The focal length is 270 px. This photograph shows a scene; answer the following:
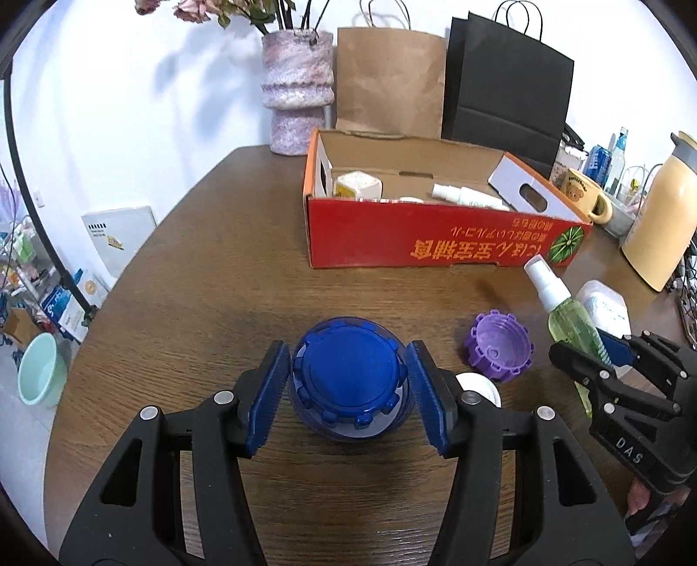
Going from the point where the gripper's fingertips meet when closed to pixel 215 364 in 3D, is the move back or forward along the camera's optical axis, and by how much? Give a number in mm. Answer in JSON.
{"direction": "forward", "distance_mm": 31}

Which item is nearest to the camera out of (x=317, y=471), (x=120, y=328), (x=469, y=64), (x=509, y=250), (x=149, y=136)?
(x=317, y=471)

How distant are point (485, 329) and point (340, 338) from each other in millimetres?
119

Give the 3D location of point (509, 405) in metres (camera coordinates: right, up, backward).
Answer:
(0.113, -0.090, -0.145)

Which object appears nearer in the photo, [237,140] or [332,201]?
[332,201]

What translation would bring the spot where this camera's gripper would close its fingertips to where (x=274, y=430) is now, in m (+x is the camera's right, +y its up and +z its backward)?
(-0.042, -0.055, -0.004)

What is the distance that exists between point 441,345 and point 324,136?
0.320m

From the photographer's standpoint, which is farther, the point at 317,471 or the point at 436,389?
the point at 317,471

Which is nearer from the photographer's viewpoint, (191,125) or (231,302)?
(231,302)

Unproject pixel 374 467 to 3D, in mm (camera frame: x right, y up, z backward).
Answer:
(15, -106, -121)

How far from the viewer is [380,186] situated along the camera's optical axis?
30.2 centimetres

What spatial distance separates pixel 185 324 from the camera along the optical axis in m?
0.182

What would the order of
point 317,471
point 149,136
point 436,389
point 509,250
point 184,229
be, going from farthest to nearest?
point 149,136 → point 184,229 → point 509,250 → point 317,471 → point 436,389

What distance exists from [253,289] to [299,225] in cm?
10.0

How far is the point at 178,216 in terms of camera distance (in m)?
0.295

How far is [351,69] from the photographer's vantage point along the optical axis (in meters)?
0.386

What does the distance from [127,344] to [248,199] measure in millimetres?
234

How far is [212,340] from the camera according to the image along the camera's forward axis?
175mm

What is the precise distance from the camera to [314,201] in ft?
0.604

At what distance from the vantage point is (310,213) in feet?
0.627

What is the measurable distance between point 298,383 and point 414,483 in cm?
9.1

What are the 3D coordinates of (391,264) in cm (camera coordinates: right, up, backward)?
(3.9, 1.1, -23.5)

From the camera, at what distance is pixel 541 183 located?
0.981 feet

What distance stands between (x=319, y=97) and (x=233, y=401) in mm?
452

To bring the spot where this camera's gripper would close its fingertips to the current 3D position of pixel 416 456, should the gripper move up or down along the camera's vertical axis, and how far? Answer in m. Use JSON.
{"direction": "down", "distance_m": 0.069}

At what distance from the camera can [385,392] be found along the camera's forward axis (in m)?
0.105

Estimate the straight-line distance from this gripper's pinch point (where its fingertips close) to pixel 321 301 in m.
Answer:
0.081
